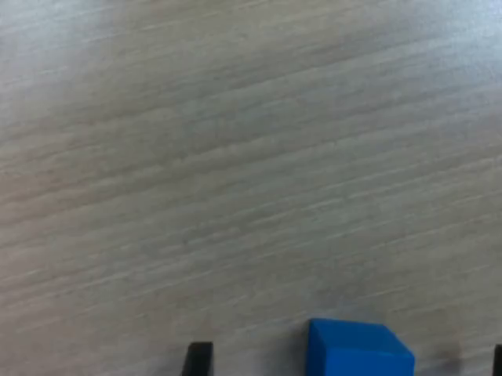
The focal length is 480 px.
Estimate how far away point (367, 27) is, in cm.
15.2
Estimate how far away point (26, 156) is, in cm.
14.9
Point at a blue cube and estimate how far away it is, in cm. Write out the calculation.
Location: (343, 348)
Endpoints: (307, 347), (405, 347)
Size in pixels = 405 - 307 = 98 px
Actual size ≈ 3.0 cm
Depth = focal length · actual size / size in pixels = 480 · 3.0 / 98 = 14.7 cm
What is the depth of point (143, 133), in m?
0.151
